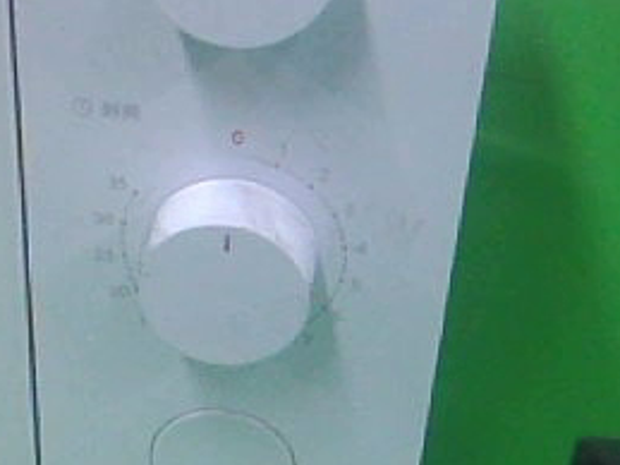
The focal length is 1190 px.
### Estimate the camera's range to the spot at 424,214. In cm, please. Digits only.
24.9

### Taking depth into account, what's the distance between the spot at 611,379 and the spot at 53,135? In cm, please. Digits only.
22.6

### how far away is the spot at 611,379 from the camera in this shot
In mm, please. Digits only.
398

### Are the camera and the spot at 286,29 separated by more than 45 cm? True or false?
false

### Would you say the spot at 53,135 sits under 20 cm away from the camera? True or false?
false

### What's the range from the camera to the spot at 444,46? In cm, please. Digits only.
22.8

